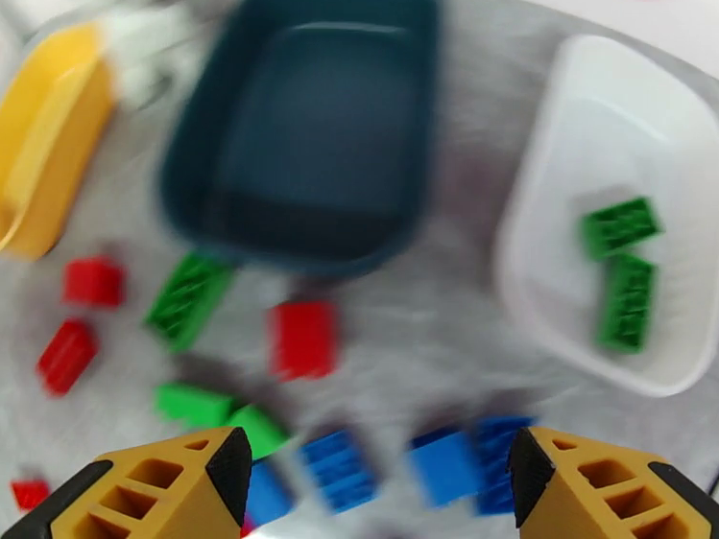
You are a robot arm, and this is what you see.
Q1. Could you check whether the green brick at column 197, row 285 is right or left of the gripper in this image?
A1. Left

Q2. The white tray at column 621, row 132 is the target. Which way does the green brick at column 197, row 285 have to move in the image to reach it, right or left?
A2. Right

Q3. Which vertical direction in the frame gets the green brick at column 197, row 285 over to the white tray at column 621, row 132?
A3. Up

